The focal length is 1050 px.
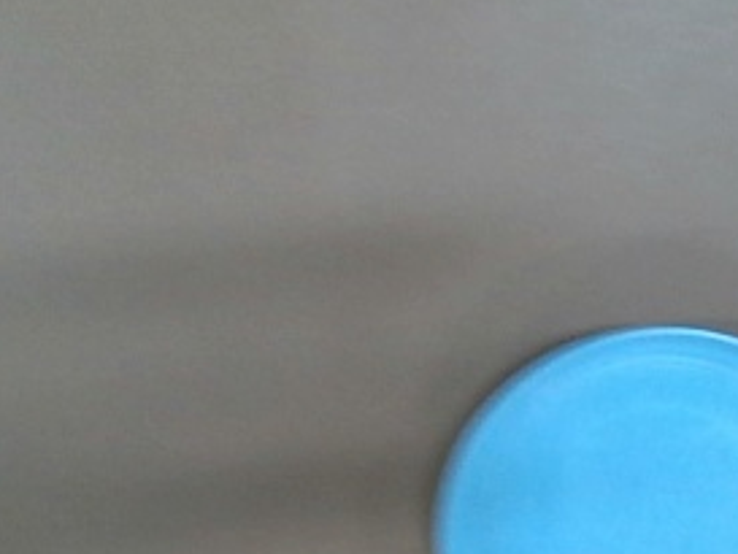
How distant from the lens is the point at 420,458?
48.0 centimetres

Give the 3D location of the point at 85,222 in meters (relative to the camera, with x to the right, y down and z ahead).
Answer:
(-0.122, -0.022, 0.488)

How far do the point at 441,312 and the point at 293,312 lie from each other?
0.218 feet

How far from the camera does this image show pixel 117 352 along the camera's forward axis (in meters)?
0.49

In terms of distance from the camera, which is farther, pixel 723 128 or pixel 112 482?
pixel 112 482

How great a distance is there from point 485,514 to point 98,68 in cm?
25.5

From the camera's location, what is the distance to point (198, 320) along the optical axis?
1.597 ft

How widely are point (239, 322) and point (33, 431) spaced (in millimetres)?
112

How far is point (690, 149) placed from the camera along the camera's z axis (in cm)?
44.3

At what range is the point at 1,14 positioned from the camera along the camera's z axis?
0.48m

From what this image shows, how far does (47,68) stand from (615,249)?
254mm

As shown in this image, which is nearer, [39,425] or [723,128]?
[723,128]

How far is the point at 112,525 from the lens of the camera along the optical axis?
507 mm

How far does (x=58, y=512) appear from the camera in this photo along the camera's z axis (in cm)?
51.0

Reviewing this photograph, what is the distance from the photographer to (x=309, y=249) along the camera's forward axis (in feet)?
1.56

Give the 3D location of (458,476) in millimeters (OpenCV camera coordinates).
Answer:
(39, 88, 452)

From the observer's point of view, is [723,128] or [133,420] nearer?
[723,128]

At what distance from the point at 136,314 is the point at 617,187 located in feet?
0.73

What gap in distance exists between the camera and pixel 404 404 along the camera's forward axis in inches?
18.80

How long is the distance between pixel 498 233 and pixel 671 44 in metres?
0.11

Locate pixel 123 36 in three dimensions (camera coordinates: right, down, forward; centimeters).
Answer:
(-10.1, -9.9, 47.5)
